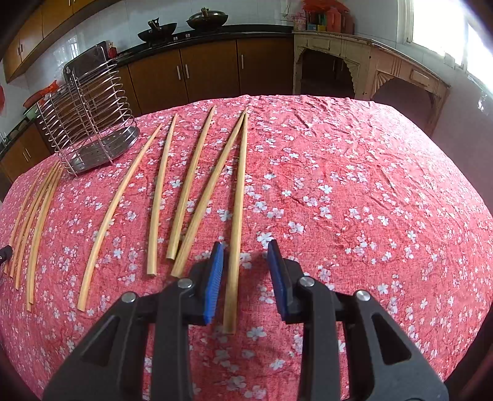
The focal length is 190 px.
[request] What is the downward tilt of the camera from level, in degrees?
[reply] 50 degrees
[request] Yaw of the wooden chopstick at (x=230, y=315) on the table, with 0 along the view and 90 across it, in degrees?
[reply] 4 degrees
